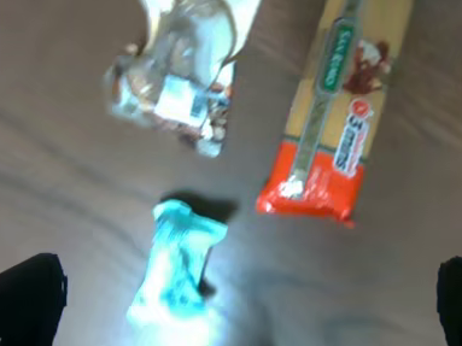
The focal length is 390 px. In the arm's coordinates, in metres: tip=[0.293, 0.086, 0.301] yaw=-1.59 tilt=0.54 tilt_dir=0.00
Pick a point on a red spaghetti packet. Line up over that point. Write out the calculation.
Red spaghetti packet: pixel (315, 180)
Going straight down, the gripper lands at: (252, 196)
Gap right in the image: about 0.061 m
Gap up in the image: about 0.018 m
Image right, in the arm's axes = (cos(yaw), sin(yaw)) = (cos(-1.59), sin(-1.59)) = (-0.019, -1.000)
Image up, in the arm's axes = (-sin(yaw), cos(yaw)) = (1.000, -0.019)
Move = gap right * image right + gap up * image up = 0.061 * (-0.019, -1.000) + 0.018 * (1.000, -0.019) = (0.017, -0.061) m
Target = tip + move = (0.293, 0.086) + (0.017, -0.061) = (0.310, 0.025) m
Length of the move = sqrt(0.017^2 + (-0.061)^2) = 0.063 m
Already lined up (within 0.02 m)? 0.063 >= 0.02, so no
